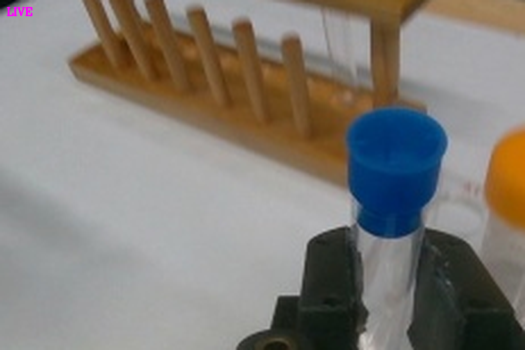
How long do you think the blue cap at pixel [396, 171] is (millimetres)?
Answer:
18
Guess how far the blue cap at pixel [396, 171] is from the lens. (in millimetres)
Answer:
63
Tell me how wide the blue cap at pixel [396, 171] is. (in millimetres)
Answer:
12
